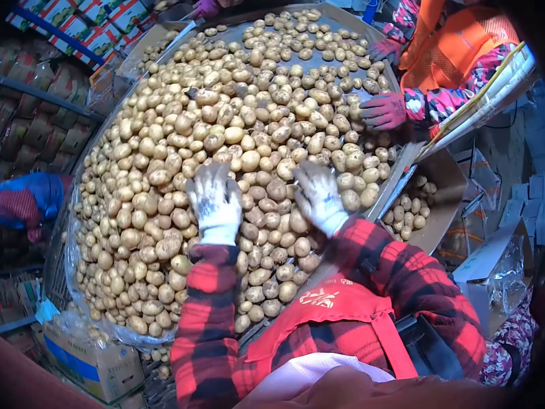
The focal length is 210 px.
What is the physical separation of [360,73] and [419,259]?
2.146ft

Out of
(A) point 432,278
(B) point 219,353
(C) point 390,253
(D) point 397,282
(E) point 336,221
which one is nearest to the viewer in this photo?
(A) point 432,278

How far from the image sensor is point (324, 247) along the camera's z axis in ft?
1.830

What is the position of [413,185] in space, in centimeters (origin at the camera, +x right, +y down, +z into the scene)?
(60.0, -8.2, 73.9)

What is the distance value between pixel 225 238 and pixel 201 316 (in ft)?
0.497

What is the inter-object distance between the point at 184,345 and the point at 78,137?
7.100 ft

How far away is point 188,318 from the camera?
12.06 inches

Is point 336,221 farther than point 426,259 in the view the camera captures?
Yes

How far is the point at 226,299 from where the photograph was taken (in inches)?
14.19

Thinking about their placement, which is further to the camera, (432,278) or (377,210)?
(377,210)

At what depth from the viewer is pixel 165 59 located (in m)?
0.607

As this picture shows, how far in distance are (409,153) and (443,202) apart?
0.316 meters

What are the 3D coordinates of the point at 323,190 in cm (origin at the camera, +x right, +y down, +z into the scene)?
(11.3, -3.1, 45.3)

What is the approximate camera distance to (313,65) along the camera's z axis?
635 millimetres

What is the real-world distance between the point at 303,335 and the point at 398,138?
669 mm

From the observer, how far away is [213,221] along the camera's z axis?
367mm

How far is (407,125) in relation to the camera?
528mm

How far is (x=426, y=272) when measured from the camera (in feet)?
0.842

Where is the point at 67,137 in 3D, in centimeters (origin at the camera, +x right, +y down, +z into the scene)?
(-188.3, -66.4, 115.8)

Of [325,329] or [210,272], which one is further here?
[210,272]

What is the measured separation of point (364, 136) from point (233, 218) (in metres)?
0.454

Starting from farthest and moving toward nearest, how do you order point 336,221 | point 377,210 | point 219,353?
1. point 377,210
2. point 336,221
3. point 219,353

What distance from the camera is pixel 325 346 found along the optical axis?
19.4 cm
